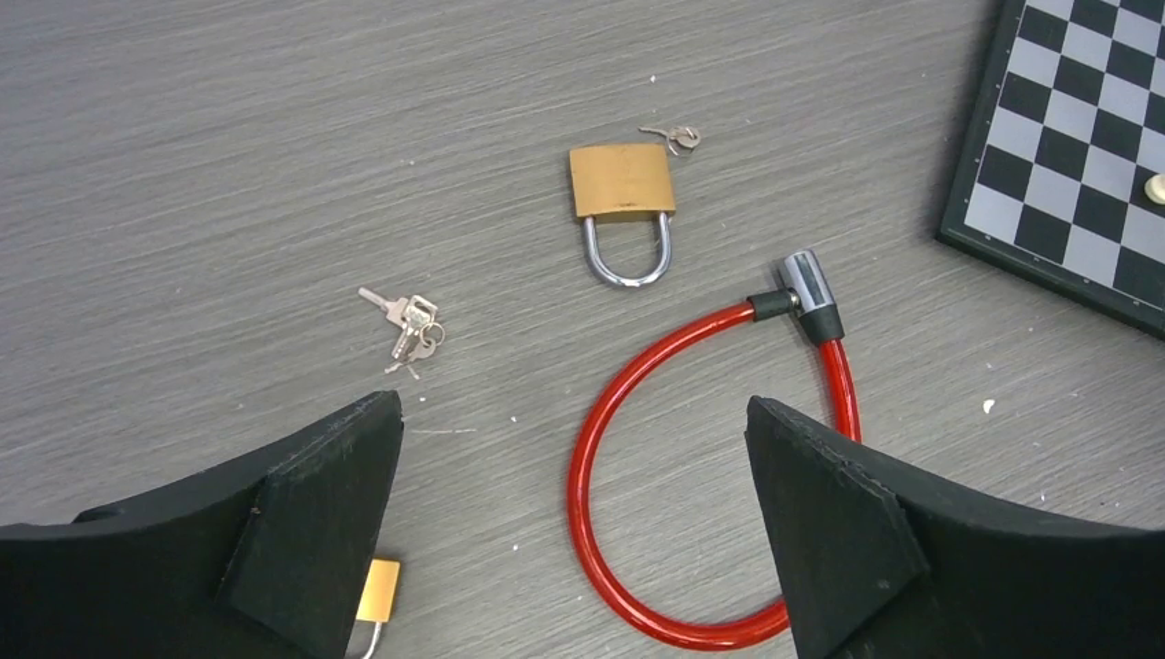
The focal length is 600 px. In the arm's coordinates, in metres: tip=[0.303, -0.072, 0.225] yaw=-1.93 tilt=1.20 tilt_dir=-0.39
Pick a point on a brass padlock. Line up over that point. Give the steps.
Brass padlock: pixel (620, 175)
Spot straight below the gripper: (549, 478)
Error right in the image ≈ 0.042 m
Error up in the image ≈ 0.192 m
Image right, in the arm's axes = (cos(yaw), sin(yaw)) = (cos(-1.93), sin(-1.93)) = (-0.352, -0.936)
Image up, in the arm's axes = (-sin(yaw), cos(yaw)) = (0.936, -0.352)
Move = error right · image right + error up · image up = 0.042 · (-0.352, -0.936) + 0.192 · (0.936, -0.352) = (0.165, -0.107) m
Goal = tip + move = (0.303, -0.072) + (0.165, -0.107) = (0.468, -0.179) m
Length of the move = √(0.165² + (-0.107)²) = 0.197 m
Lined up to begin with (within 0.02 m)? 0.197 ≥ 0.02, so no
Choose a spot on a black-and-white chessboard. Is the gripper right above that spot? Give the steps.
Black-and-white chessboard: pixel (1054, 216)
Spot straight below the gripper: (549, 478)
Error right in the image ≈ 0.345 m
Error up in the image ≈ 0.176 m
Image right, in the arm's axes = (cos(yaw), sin(yaw)) = (cos(-1.93), sin(-1.93)) = (-0.352, -0.936)
Image up, in the arm's axes = (-sin(yaw), cos(yaw)) = (0.936, -0.352)
Move = error right · image right + error up · image up = 0.345 · (-0.352, -0.936) + 0.176 · (0.936, -0.352) = (0.043, -0.385) m
Goal = tip + move = (0.303, -0.072) + (0.043, -0.385) = (0.346, -0.457) m
Length of the move = √(0.043² + (-0.385)²) = 0.387 m
Lined up (within 0.02 m)? 0.387 ≥ 0.02, so no
